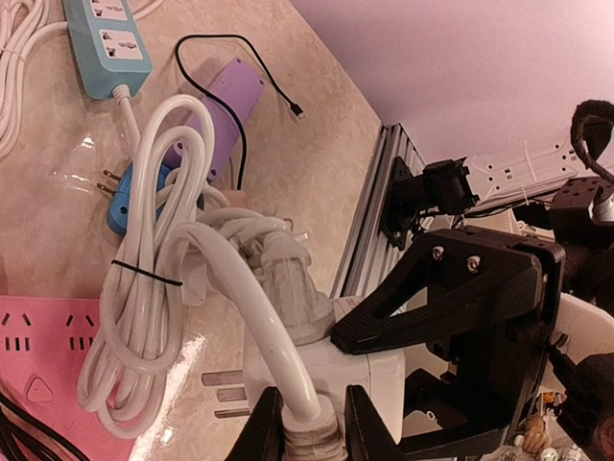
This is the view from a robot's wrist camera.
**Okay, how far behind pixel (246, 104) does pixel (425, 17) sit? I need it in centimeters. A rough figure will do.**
I'd say 16 centimeters.

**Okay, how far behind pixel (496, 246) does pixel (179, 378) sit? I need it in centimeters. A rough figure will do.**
I'd say 12 centimeters.

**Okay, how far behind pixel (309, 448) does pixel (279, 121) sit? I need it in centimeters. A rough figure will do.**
I'd say 33 centimeters.

